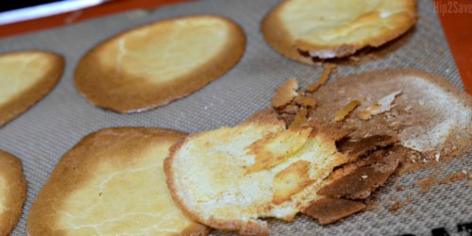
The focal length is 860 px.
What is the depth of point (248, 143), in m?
0.42
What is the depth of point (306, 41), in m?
0.48
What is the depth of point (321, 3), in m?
0.51
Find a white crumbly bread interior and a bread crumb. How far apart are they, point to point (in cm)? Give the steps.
White crumbly bread interior: at (250, 173), depth: about 40.0 cm
Bread crumb: at (383, 104), depth: about 42.9 cm
Gap in the image plane: about 7.4 cm
Depth gap = 42.9 - 40.0 = 2.9 cm
Total distance = sqrt(gap in the image plane^2 + depth gap^2) = sqrt(7.4^2 + 2.9^2) = 7.9 cm
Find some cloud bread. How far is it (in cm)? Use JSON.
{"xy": [160, 62], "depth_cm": 49.3}
